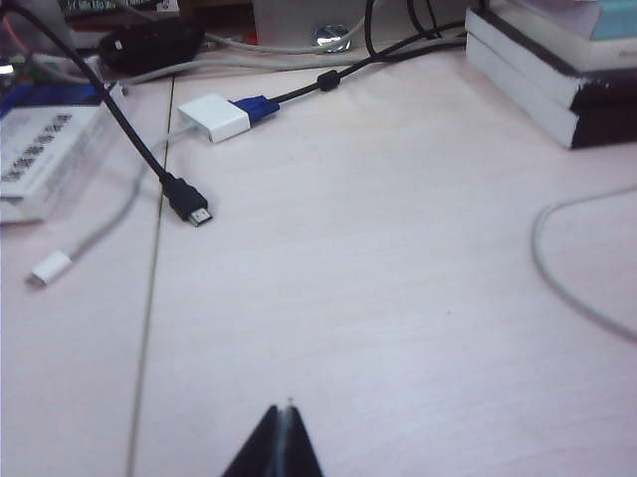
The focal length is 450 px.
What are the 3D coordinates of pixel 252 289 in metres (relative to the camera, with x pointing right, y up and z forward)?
(-0.043, -0.029, 0.262)

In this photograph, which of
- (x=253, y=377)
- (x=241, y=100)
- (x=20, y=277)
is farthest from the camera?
(x=241, y=100)

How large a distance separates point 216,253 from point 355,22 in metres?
0.38

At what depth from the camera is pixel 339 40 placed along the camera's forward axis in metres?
0.52

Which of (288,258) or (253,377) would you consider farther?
(288,258)

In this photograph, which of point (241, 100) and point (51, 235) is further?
point (241, 100)

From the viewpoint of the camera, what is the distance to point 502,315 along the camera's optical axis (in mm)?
246

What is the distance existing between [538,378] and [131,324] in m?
0.21

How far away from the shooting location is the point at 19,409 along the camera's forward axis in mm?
209

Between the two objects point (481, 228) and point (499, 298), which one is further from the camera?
point (481, 228)

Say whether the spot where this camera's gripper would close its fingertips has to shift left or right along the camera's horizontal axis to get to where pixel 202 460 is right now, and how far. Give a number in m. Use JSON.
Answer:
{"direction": "left", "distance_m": 0.043}

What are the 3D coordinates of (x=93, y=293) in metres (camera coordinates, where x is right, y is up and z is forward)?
(-0.135, -0.031, 0.262)

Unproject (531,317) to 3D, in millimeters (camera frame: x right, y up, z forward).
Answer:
(111, -42, 245)

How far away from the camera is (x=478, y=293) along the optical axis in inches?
10.14

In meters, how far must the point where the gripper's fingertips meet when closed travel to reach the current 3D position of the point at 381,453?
0.12

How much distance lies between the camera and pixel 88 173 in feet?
1.16

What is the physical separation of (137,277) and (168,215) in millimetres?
60

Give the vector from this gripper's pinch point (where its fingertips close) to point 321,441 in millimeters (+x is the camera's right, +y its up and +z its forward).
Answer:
(7, -50, 102)

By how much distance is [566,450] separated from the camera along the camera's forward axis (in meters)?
0.19

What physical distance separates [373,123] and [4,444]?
342 millimetres

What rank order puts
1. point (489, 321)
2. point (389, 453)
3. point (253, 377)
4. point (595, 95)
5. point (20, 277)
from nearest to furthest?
point (389, 453)
point (253, 377)
point (489, 321)
point (20, 277)
point (595, 95)

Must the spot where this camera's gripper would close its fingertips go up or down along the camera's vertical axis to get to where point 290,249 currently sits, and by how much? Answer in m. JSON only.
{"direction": "up", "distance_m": 0.031}

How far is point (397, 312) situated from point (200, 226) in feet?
0.48

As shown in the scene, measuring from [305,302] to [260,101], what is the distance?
0.23 metres

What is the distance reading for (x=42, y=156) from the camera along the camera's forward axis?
33.4 centimetres

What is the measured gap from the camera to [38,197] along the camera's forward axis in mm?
306

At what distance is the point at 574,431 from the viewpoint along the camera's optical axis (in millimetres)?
198
